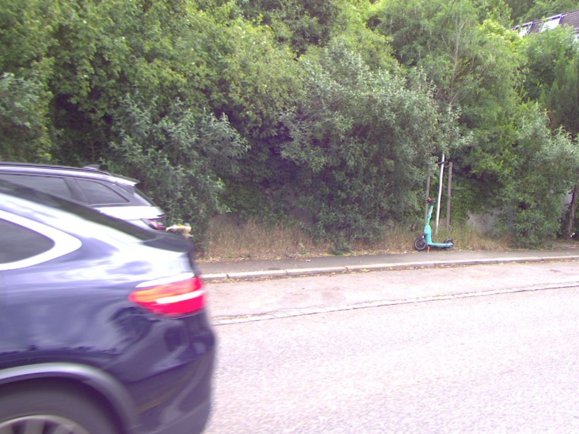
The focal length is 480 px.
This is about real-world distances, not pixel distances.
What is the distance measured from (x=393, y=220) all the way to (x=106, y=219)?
10.8 metres

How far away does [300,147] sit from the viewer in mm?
10295

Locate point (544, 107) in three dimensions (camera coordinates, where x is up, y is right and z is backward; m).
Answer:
(3.05, 7.36, -13.97)

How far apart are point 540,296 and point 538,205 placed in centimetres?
665

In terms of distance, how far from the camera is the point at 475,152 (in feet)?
42.8

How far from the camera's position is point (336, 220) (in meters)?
10.5

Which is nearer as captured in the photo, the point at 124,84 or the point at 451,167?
the point at 124,84

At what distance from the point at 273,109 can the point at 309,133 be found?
2.94 feet

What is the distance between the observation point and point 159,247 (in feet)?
7.24

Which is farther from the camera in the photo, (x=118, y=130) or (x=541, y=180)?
(x=541, y=180)

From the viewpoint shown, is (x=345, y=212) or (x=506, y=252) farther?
(x=506, y=252)

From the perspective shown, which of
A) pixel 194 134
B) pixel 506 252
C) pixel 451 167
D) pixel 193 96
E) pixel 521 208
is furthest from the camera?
pixel 451 167

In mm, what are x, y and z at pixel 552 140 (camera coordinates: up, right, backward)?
(1796, 6385, -11808)

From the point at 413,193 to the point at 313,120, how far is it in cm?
429

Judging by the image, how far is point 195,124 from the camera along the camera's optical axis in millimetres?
8916

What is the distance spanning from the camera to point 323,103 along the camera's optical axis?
9.30 m

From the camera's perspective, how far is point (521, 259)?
1067cm

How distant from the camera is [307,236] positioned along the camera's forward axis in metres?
10.3

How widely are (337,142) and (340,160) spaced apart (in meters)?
0.97

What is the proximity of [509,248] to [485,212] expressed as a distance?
258cm

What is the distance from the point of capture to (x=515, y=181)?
12.7 m

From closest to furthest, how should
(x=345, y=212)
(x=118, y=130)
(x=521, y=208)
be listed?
(x=118, y=130) < (x=345, y=212) < (x=521, y=208)

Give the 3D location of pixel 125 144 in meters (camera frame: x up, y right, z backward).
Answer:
(1.13, -2.66, -7.60)
